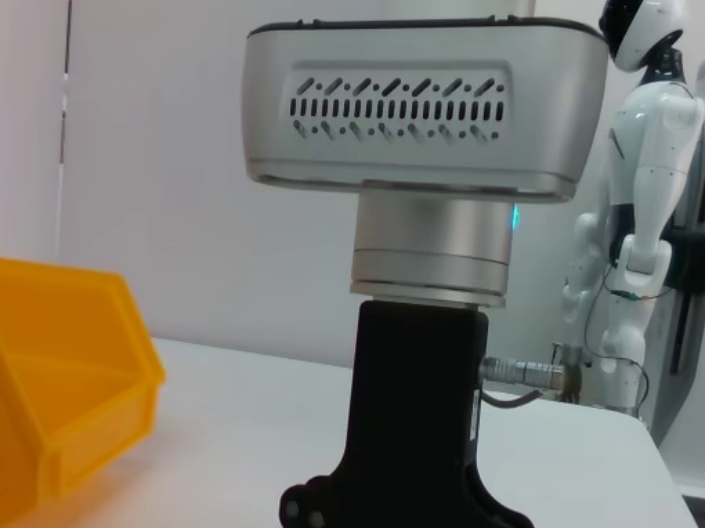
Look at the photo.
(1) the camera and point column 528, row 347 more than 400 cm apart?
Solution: No.
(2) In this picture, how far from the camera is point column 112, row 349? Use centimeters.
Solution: Around 51.5 cm.
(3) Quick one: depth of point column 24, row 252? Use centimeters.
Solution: Roughly 81.7 cm.
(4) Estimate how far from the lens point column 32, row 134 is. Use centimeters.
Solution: 80.3 cm, roughly.
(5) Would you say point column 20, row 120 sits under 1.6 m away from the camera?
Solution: Yes.
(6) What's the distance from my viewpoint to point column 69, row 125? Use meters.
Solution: Depth: 0.848 m.
